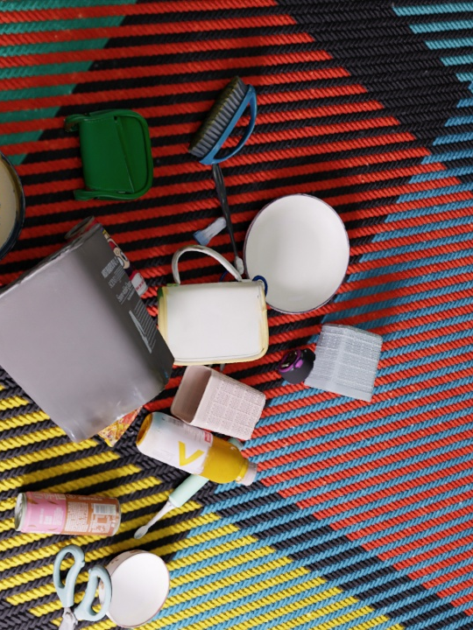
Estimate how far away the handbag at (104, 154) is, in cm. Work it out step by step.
Opposite edges: (109, 109), (109, 200)
Physical span across the line of sight ≈ 13.0 cm
Span in the image = 200 − 109 = 91 px
Focal length ≈ 800 px
Distance from the camera = focal length × physical span ÷ span in the image = 800 × 13.0 ÷ 91 = 114.3 cm
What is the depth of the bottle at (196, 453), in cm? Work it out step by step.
Opposite edges: (140, 427), (255, 476)
Physical span across the line of sight ≈ 19.3 cm
Span in the image = √((255 − 140)² + (476 − 427)²) = 125 px
Distance from the camera = focal length × physical span ÷ span in the image = 800 × 19.3 ÷ 125 = 123.5 cm
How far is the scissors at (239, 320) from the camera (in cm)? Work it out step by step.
Opposite edges: (240, 280), (239, 362)
Physical span across the line of sight ≈ 12.9 cm
Span in the image = √((240 − 239)² + (362 − 280)²) = 82 px
Distance from the camera = focal length × physical span ÷ span in the image = 800 × 12.9 ÷ 82 = 125.9 cm
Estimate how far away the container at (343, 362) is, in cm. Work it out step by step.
Opposite edges: (355, 327), (337, 393)
Physical span across the line of sight ≈ 11.5 cm
Span in the image = √((355 − 337)² + (393 − 327)²) = 68 px
Distance from the camera = focal length × physical span ÷ span in the image = 800 × 11.5 ÷ 68 = 135.3 cm
